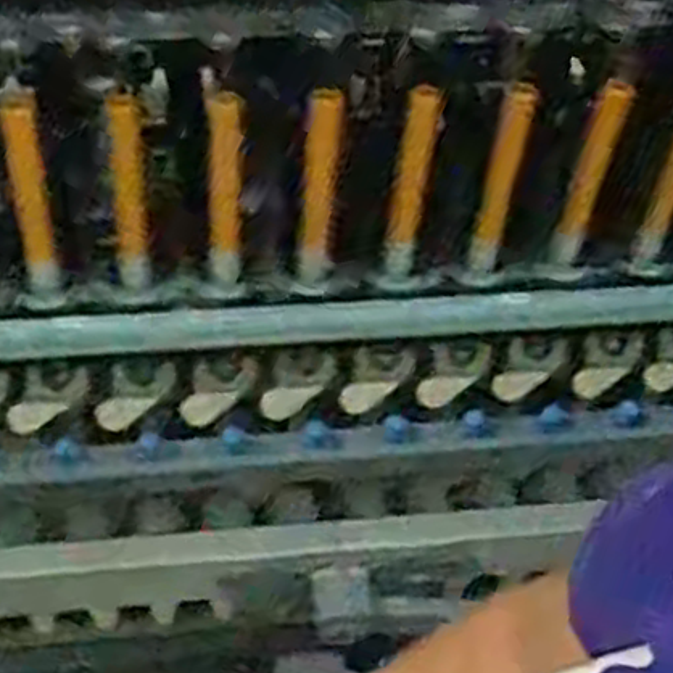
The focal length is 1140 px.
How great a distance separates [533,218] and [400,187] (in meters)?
0.132

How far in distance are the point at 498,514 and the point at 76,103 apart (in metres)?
0.586

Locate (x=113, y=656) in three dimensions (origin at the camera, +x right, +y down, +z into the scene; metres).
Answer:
(-0.261, 0.374, 1.320)

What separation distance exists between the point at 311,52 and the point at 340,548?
0.507 meters

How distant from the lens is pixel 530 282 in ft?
2.979

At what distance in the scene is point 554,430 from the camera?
99.4 centimetres

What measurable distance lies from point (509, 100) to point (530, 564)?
0.513 meters

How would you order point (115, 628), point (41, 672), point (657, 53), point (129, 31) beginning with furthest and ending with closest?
1. point (41, 672)
2. point (115, 628)
3. point (657, 53)
4. point (129, 31)

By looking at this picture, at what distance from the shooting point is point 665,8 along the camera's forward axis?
0.834 m

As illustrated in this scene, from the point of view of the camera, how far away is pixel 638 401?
3.270 ft

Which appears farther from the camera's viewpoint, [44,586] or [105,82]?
[44,586]

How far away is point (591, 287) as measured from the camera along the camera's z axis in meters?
0.908

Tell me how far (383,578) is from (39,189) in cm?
51.7

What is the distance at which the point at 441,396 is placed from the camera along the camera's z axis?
98.2 cm

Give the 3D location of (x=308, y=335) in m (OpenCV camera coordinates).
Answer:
(-0.022, -0.001, 0.890)

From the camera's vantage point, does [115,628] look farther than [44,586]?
Yes

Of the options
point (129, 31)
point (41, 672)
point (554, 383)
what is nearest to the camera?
point (129, 31)

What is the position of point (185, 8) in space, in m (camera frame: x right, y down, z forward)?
(-0.100, -0.218, 0.762)

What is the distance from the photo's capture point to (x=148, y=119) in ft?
2.650

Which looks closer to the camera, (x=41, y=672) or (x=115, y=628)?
(x=115, y=628)

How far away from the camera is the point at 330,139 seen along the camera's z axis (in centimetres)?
82.2

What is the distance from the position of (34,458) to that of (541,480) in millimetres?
497

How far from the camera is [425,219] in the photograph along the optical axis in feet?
3.015
